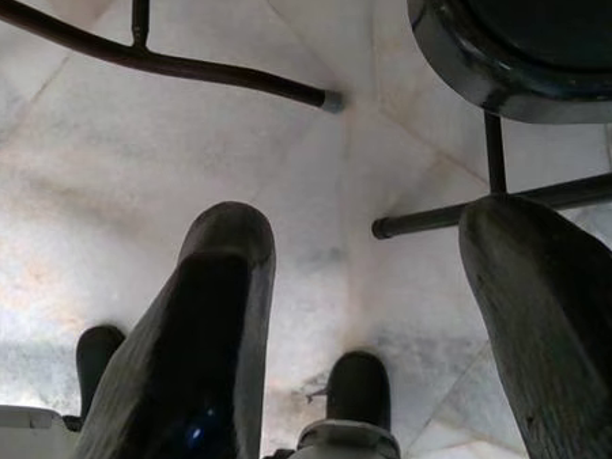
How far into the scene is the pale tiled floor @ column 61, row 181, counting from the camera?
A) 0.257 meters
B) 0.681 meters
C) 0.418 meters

B) 0.681 meters

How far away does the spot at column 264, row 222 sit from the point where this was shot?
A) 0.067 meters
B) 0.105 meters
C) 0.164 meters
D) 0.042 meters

B) 0.105 meters

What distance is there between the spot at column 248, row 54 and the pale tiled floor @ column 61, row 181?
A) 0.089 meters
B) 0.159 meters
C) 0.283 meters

C) 0.283 meters

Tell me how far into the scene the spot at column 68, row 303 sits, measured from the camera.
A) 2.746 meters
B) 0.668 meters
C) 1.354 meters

B) 0.668 meters

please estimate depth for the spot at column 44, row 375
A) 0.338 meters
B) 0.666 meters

B) 0.666 meters

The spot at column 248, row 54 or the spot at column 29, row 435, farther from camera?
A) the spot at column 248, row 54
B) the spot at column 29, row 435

A) the spot at column 248, row 54

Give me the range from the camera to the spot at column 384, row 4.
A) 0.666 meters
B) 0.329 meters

A) 0.666 meters

